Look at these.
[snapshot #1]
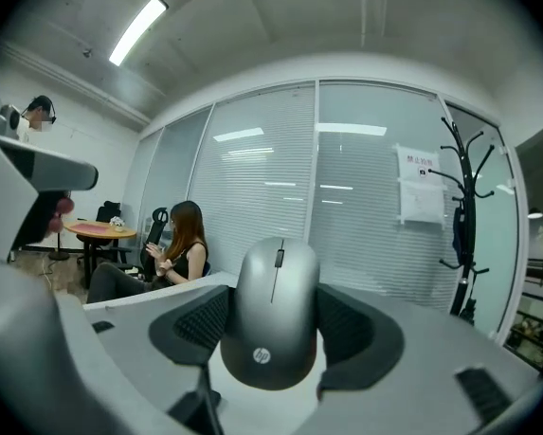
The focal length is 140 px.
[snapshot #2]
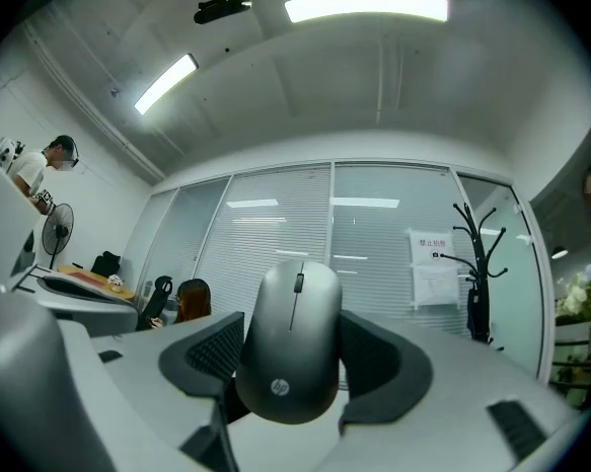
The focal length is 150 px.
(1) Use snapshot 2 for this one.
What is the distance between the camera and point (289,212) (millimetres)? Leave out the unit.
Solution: 1126
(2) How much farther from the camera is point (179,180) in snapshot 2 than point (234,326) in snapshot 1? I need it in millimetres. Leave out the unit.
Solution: 1809
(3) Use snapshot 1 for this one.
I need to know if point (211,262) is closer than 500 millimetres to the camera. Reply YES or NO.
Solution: NO
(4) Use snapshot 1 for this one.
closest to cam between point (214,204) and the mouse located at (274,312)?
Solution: mouse located at (274,312)
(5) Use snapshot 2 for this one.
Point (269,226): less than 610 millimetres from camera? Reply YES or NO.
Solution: NO
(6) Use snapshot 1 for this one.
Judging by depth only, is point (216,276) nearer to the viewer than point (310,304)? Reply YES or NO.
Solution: NO
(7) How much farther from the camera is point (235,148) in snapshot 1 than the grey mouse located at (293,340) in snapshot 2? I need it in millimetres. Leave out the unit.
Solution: 969
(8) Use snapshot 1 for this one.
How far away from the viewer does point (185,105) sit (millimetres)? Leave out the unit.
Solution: 1440
